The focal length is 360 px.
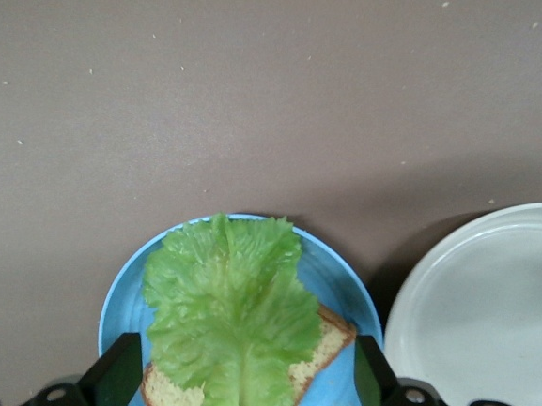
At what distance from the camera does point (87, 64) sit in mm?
261

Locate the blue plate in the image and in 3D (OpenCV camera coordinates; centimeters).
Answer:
(122,308), at (-10.8, 7.8, 26.4)

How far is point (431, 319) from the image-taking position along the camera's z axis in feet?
0.831

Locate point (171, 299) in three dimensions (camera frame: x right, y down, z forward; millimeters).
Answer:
(-66, 64, 239)

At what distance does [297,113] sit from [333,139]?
0.031 meters

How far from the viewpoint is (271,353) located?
0.241m

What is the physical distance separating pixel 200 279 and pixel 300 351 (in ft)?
0.265

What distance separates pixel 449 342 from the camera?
25.6cm

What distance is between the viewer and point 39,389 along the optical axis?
0.295m

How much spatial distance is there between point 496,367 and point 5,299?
379 millimetres

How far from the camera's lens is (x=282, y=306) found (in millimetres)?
229

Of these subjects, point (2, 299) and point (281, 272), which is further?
point (2, 299)

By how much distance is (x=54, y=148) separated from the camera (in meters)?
0.270

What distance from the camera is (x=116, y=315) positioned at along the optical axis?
261 millimetres

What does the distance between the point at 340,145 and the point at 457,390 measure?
0.652 feet

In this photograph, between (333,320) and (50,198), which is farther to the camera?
(50,198)

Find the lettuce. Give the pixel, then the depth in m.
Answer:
(232, 308), 0.240 m

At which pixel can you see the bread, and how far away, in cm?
[317, 357], 25.0 cm

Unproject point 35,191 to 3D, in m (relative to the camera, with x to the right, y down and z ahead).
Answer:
(-0.178, -0.008, 0.275)

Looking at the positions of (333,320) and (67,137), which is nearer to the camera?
(333,320)
